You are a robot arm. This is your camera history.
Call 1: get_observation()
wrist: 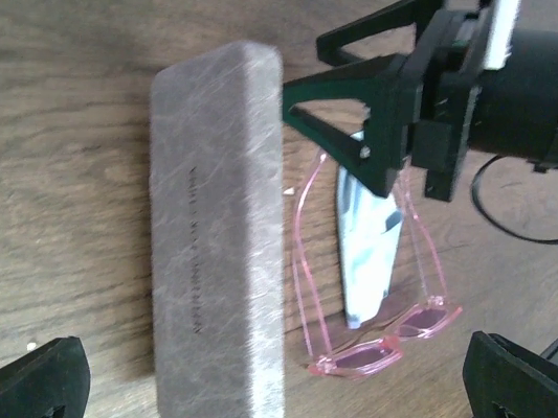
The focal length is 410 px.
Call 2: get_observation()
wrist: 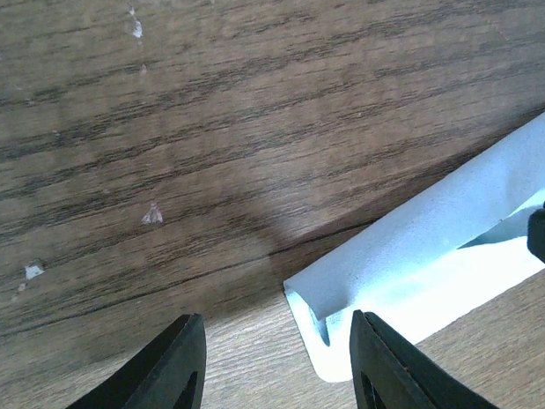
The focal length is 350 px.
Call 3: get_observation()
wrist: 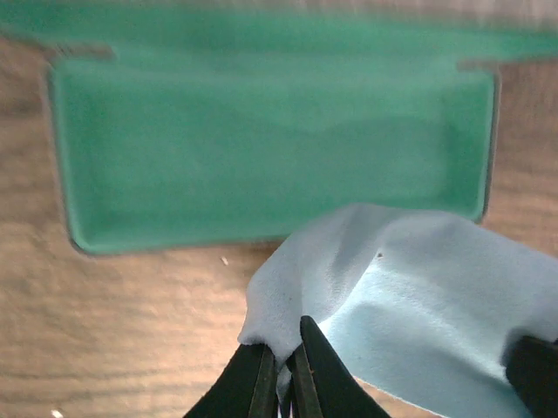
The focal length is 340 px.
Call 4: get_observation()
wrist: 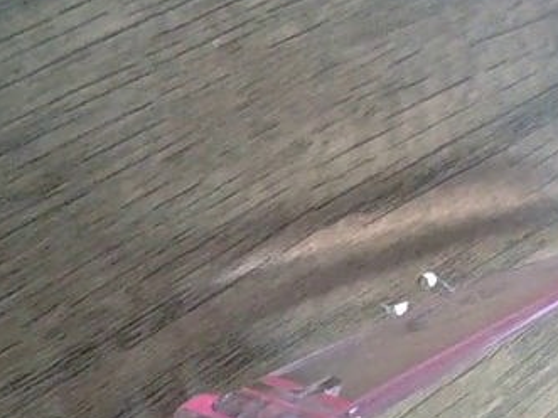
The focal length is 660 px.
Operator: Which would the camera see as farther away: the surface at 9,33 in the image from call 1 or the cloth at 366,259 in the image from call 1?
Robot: cloth at 366,259 in the image from call 1
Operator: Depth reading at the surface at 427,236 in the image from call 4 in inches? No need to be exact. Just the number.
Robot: 5
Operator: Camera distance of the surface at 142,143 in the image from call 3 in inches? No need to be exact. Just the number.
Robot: 5
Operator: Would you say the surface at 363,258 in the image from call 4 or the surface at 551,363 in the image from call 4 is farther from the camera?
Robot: surface at 551,363 in the image from call 4
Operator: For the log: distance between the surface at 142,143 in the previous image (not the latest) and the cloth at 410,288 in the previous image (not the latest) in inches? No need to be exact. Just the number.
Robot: 4
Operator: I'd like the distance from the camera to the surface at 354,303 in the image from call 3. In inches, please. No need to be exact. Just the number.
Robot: 5
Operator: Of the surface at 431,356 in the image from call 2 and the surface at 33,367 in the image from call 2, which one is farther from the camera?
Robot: surface at 431,356 in the image from call 2
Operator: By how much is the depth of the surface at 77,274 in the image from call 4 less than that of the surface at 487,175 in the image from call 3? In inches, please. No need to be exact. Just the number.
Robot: 3
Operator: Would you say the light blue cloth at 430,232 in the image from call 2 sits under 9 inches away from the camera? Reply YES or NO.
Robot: YES
